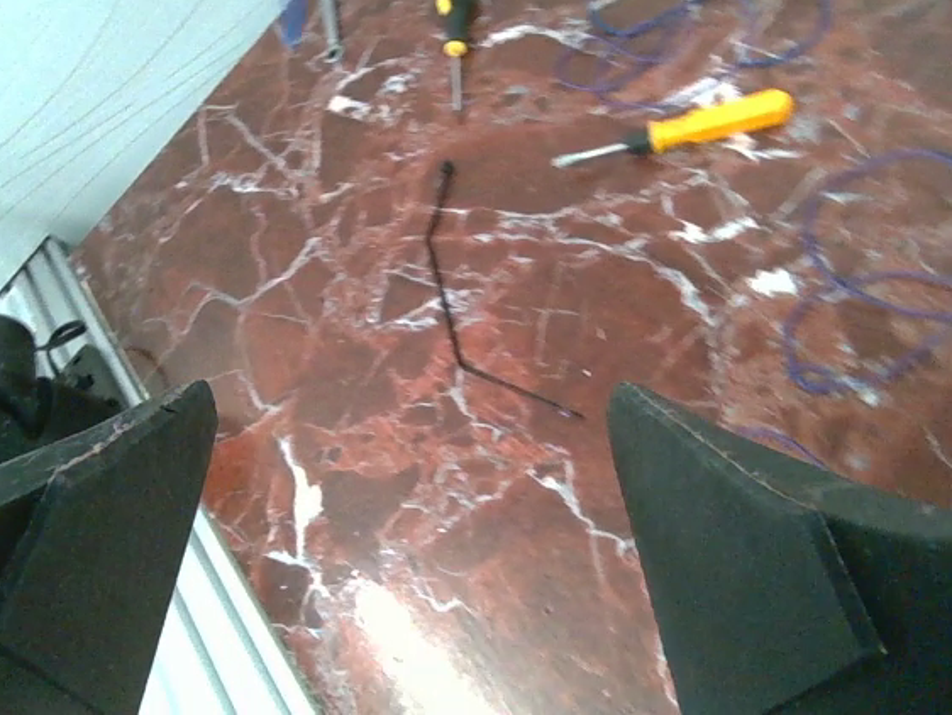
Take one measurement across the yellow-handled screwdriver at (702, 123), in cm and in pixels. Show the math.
Real span ≈ 13.6 cm
Endpoints: (555, 158), (791, 103)
Span in pixels = √((791 - 555)² + (158 - 103)²) = 242 px
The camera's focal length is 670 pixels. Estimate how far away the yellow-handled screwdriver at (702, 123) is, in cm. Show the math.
Depth = focal length × real span / span in pixels = 670 × 13.6 / 242 = 37.7 cm
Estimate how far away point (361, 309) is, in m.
0.46
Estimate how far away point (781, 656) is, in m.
0.08
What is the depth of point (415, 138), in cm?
50.9
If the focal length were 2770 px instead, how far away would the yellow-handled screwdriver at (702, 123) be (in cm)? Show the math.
Depth = focal length × real span / span in pixels = 2770 × 13.6 / 242 = 155.7 cm
